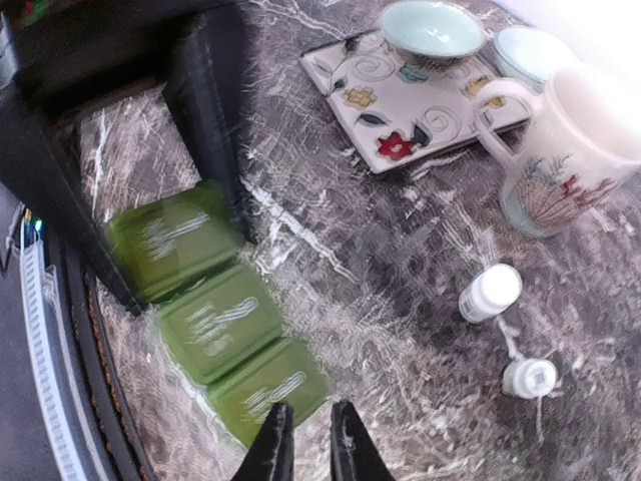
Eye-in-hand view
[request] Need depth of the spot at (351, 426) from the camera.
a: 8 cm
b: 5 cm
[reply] a
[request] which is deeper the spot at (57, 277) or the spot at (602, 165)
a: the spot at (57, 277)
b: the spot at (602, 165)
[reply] a
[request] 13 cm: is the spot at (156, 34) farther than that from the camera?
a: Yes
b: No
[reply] b
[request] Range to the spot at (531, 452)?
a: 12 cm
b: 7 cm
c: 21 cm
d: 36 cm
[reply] c
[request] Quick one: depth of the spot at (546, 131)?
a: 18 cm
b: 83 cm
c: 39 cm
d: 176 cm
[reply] a
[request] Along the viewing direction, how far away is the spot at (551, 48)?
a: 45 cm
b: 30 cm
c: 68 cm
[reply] b
